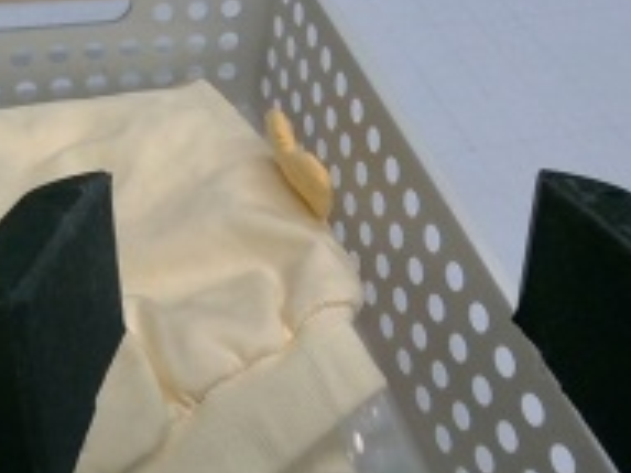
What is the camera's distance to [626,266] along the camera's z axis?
0.089m

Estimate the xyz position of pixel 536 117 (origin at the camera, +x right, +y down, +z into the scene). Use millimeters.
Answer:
(117, -63, 389)

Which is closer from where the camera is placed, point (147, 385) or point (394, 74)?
point (147, 385)

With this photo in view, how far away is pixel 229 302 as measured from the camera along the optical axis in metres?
0.213

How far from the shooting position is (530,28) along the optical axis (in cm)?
44.7

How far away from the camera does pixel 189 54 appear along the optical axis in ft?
1.039

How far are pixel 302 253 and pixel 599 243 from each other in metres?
0.142

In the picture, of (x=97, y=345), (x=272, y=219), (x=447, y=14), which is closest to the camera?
(x=97, y=345)

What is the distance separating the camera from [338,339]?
20.8 centimetres

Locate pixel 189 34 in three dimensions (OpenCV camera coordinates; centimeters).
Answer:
(-5.4, -8.6, 31.0)

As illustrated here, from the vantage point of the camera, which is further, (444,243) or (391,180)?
(391,180)

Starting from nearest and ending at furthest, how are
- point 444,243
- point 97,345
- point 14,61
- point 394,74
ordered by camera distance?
point 97,345 → point 444,243 → point 14,61 → point 394,74

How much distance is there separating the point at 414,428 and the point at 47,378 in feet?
0.608

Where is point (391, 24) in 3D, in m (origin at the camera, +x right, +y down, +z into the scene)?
(0.044, -0.122, 0.423)

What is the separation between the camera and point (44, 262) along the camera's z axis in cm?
8.0

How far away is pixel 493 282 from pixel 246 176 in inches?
4.00

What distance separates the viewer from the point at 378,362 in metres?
0.265

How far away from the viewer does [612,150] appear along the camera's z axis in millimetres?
382

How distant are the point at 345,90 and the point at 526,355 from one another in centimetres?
11.9

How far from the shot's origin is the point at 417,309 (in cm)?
23.4

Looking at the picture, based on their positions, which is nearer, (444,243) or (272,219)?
(444,243)

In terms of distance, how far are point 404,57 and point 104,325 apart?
1.094ft

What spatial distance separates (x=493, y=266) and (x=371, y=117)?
7.3 centimetres
